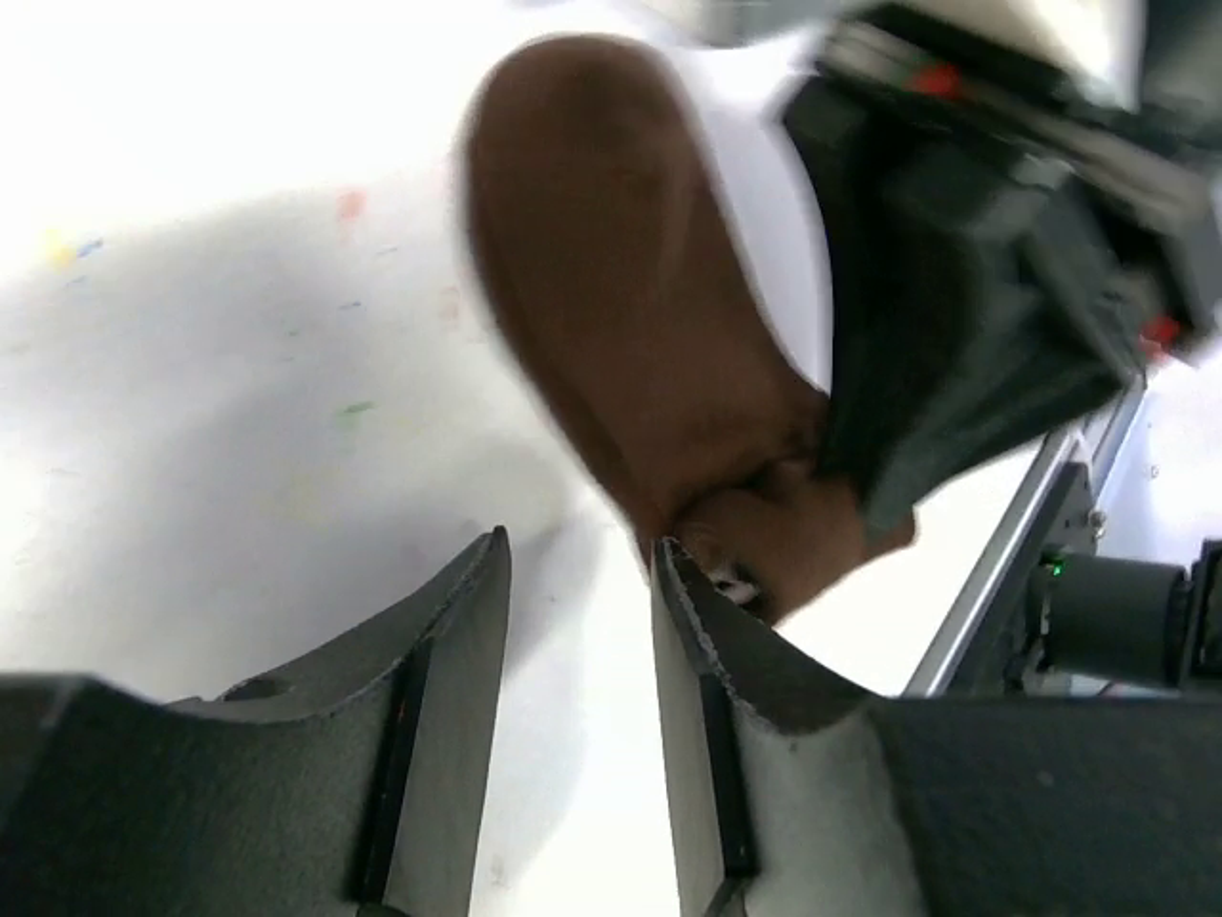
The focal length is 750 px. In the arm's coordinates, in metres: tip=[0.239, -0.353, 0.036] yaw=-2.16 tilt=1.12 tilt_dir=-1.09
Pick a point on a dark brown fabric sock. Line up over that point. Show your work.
Dark brown fabric sock: pixel (621, 300)
Going straight down, the gripper lands at: (497, 543)
Offset right in the image ≈ 0.029 m
Offset up in the image ≈ 0.059 m
Image right, in the arm's axes = (cos(yaw), sin(yaw)) = (cos(-2.16), sin(-2.16)) = (-0.556, -0.831)
Image up, in the arm's axes = (-sin(yaw), cos(yaw)) = (0.831, -0.556)
Move = offset right × image right + offset up × image up = 0.029 × (-0.556, -0.831) + 0.059 × (0.831, -0.556) = (0.033, -0.057) m
New position = tip + move = (0.239, -0.353) + (0.033, -0.057) = (0.272, -0.410) m
Length of the move = √(0.033² + (-0.057)²) = 0.066 m
Lined up before moving (within 0.02 m)? 0.066 ≥ 0.02, so no
